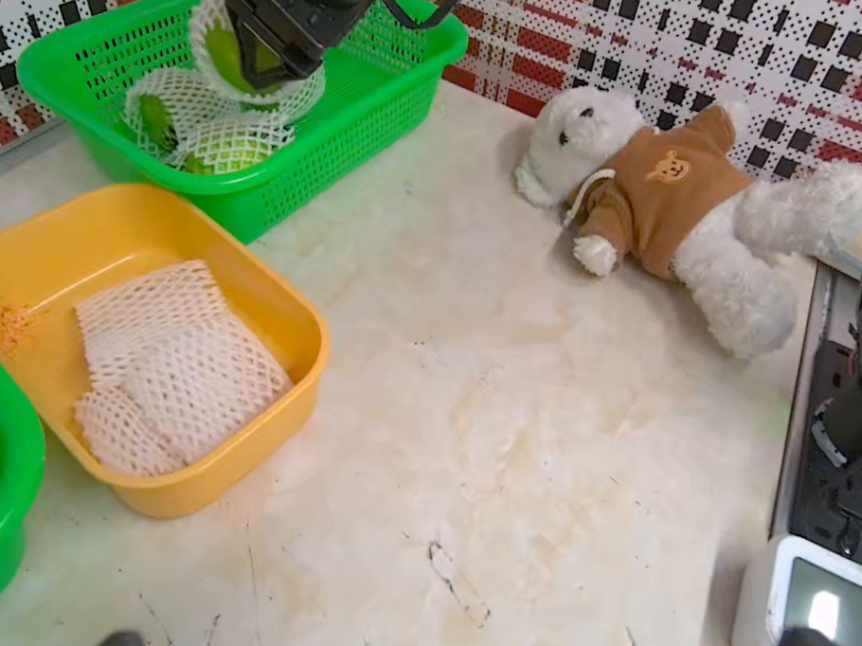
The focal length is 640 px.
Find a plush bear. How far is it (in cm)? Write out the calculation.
Position in the image: (655, 198)
Edge pixels: (540, 114), (781, 252)
Span in the image = sqrt((781 - 540)^2 + (252 - 114)^2) = 278 px
Actual span ≈ 25.4 cm
Distance from the camera = focal length * actual span / span in the image = 640 * 25.4 / 278 = 58.5 cm
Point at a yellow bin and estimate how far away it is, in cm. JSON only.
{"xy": [131, 229], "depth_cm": 51.5}
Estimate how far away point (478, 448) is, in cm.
46.6
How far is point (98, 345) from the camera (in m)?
0.446
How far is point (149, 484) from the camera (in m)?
0.350
